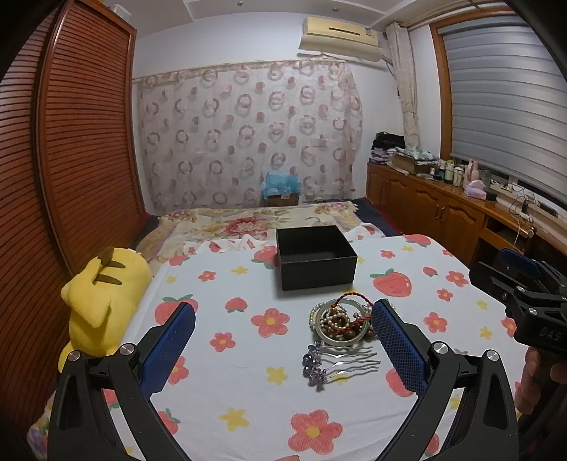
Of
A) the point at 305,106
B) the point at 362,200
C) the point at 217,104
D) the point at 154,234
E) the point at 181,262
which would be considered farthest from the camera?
the point at 305,106

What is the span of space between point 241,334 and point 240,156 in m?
2.047

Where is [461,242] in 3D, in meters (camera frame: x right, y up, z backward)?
(1.196, -0.008, -1.096)

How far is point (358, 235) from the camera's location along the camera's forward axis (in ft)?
3.487

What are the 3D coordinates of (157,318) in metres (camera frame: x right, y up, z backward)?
(-0.208, -0.128, -0.303)

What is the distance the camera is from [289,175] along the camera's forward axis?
2.192m

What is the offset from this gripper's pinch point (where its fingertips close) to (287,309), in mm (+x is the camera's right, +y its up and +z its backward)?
(6, -71, -196)

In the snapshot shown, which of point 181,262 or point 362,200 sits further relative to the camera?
point 362,200

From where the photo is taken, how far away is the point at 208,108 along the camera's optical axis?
1755 millimetres

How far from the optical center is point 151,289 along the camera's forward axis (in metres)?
0.367

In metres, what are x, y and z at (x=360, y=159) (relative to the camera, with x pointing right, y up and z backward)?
(0.873, 0.917, -2.219)

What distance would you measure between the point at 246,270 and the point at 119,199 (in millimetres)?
986

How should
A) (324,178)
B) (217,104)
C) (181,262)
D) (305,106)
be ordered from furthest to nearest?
(324,178) → (305,106) → (217,104) → (181,262)

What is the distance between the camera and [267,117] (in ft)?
6.251

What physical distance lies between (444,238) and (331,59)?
2.022 metres

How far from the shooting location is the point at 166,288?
373mm

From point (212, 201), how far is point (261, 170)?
2.020 feet

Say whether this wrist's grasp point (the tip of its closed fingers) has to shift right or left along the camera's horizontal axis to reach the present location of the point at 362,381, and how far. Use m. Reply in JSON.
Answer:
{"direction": "right", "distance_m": 0.094}

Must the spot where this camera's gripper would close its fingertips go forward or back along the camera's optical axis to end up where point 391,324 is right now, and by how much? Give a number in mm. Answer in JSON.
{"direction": "back", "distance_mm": 44}

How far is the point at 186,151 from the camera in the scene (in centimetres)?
191.0

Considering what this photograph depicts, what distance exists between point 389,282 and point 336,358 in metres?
0.192

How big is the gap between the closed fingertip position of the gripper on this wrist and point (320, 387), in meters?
0.161

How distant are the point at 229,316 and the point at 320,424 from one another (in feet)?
0.682

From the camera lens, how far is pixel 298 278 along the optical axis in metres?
0.355

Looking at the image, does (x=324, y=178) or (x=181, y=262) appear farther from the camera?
(x=324, y=178)

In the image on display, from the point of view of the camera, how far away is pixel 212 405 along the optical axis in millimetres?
185

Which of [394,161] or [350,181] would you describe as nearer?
[394,161]
